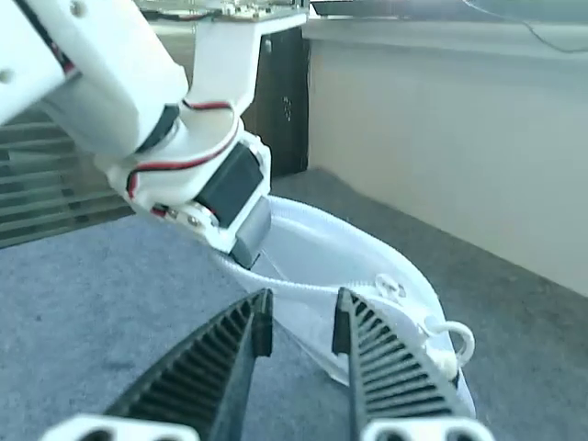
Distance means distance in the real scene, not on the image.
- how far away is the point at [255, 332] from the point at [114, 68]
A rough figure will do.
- Roughly 91 millimetres.
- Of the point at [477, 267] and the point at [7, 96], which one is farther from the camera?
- The point at [477, 267].
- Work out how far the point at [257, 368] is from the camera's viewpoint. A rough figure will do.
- Roughly 362 millimetres.
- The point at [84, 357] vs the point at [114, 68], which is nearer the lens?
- The point at [114, 68].
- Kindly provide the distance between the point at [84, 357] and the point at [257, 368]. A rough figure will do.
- Roughly 156 millimetres.
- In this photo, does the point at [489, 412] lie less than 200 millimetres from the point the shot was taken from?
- No.
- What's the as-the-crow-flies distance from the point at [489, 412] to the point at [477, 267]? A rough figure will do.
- Roughly 217 millimetres.
